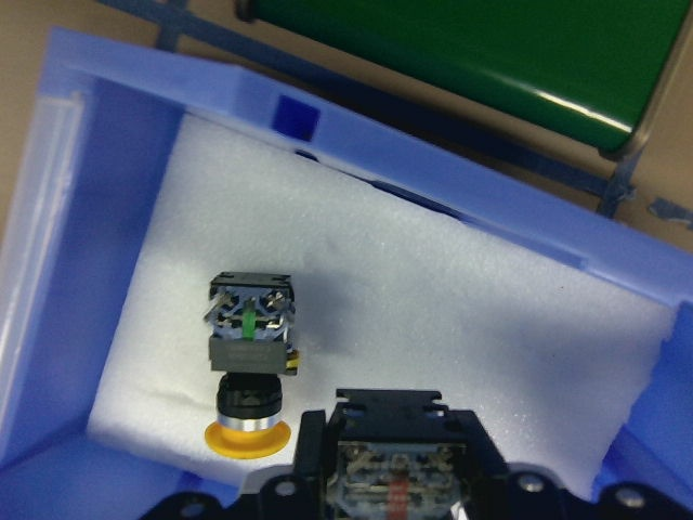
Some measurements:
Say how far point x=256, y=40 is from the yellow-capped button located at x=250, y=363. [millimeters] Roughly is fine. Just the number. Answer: 154
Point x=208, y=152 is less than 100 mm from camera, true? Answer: No.
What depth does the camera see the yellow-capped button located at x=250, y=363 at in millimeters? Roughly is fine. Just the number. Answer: 220
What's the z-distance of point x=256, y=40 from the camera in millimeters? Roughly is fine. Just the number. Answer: 244
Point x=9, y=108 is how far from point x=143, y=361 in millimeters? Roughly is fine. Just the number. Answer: 145
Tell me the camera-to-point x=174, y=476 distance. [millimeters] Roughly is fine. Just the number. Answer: 252
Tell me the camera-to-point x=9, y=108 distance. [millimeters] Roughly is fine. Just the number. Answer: 252
